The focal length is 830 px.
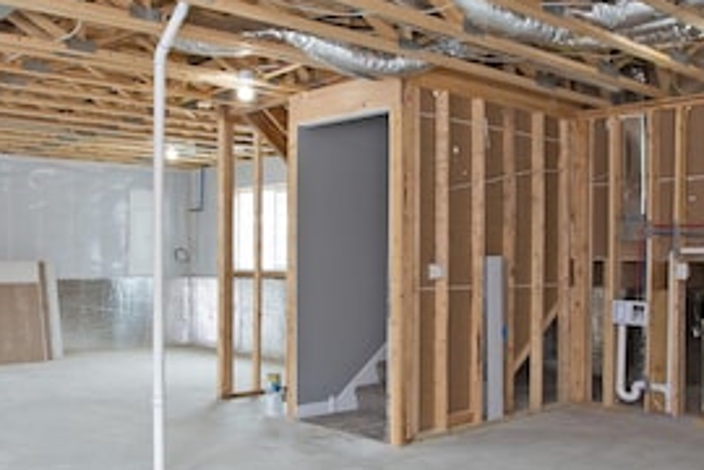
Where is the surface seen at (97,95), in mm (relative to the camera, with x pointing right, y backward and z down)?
(-2143, -6815, -1170)

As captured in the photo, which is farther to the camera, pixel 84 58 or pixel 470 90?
pixel 470 90

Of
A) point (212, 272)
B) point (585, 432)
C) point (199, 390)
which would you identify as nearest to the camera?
point (585, 432)

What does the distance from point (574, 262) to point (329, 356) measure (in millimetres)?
2279

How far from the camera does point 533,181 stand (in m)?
6.80

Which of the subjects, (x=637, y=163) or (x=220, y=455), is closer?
(x=220, y=455)

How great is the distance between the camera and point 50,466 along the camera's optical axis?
474 centimetres

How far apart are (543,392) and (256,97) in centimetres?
352

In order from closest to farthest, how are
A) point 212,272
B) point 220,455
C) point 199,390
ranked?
1. point 220,455
2. point 199,390
3. point 212,272

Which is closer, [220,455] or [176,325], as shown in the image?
[220,455]

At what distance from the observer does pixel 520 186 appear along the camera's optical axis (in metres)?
6.79

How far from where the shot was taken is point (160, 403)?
14.5 ft

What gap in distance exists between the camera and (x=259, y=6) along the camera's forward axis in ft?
14.5

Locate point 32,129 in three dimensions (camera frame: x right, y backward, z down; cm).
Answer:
(-335, -843, -110)

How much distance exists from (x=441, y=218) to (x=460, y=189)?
37cm

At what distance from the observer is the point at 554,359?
8.17 meters

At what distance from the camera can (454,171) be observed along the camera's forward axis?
611 centimetres

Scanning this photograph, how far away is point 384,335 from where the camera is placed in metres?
7.00

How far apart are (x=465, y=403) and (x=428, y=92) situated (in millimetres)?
2266

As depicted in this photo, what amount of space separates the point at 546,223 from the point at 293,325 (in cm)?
230

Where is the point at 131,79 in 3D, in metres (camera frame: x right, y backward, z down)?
(-1.74, -6.40, -1.22)

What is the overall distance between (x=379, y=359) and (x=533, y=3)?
350 centimetres

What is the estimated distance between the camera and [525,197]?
6.82 m
